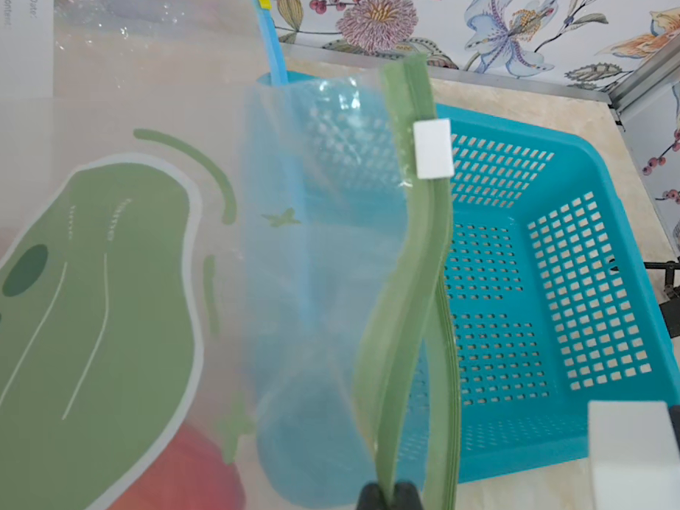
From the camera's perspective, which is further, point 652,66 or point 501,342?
point 652,66

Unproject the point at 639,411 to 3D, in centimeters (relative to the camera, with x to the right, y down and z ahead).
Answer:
(7.5, 3.7, 11.9)

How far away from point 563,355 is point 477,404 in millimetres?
108

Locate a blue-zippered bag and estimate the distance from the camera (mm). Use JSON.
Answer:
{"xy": [271, 39], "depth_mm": 347}

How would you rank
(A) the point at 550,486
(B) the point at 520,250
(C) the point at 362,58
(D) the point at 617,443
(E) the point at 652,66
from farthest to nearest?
(E) the point at 652,66
(C) the point at 362,58
(B) the point at 520,250
(A) the point at 550,486
(D) the point at 617,443

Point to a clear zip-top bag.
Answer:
(57, 338)

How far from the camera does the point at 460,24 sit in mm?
546

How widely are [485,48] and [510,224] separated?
22.7 cm

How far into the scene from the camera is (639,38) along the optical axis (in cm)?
64.7

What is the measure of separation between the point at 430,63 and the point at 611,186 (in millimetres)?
266

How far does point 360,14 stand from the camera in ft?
1.659

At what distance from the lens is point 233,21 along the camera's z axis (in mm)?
351

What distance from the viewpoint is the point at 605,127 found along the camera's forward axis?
679 millimetres

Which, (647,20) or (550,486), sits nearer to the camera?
(550,486)

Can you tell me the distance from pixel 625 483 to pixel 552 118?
621mm

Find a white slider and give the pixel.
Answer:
(433, 149)

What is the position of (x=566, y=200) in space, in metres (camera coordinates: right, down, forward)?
(0.230, -0.052, 0.479)

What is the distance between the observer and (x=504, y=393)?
438 millimetres

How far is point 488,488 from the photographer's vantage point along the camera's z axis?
40.3 centimetres

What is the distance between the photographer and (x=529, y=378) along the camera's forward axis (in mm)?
454
